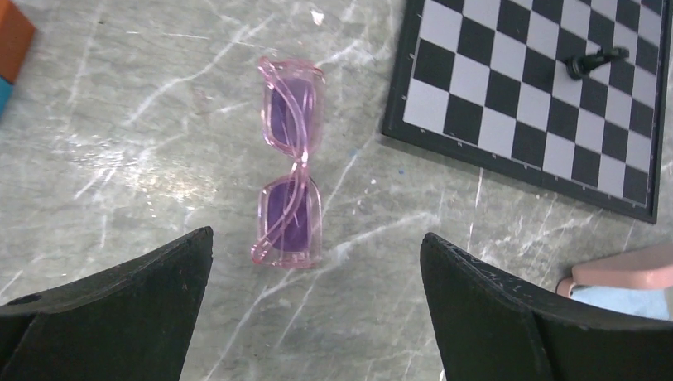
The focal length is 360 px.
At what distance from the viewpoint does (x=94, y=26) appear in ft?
0.744

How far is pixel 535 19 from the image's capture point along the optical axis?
332mm

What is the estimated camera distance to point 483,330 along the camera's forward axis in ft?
0.290

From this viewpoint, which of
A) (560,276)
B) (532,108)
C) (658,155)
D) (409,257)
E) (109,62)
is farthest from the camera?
(658,155)

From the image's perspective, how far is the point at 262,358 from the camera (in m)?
0.244

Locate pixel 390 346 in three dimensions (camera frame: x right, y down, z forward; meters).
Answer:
(0.042, 0.122, 0.278)

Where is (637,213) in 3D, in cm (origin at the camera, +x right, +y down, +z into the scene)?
(30.2, 2.3, 36.0)

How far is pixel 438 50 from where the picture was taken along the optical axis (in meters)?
0.292

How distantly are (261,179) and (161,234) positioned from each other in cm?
7.5

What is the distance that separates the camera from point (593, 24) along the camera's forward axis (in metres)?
0.359

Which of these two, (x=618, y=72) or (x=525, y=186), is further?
(x=618, y=72)

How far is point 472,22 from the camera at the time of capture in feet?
1.004

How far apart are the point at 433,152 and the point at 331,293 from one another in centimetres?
14.5

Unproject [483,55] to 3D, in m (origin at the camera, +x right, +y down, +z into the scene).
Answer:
(0.126, -0.115, 0.307)

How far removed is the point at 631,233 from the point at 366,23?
355 mm

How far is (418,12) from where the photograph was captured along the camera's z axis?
288 mm

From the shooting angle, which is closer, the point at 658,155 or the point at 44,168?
the point at 44,168

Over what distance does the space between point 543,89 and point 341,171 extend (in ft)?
0.680

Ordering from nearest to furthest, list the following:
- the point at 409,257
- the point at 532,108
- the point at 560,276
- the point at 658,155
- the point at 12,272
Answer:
the point at 12,272 < the point at 409,257 < the point at 532,108 < the point at 560,276 < the point at 658,155

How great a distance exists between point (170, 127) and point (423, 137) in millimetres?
184

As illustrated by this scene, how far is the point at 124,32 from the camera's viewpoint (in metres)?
0.233

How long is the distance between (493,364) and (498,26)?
0.315 m

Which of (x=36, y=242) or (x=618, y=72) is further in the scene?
(x=618, y=72)
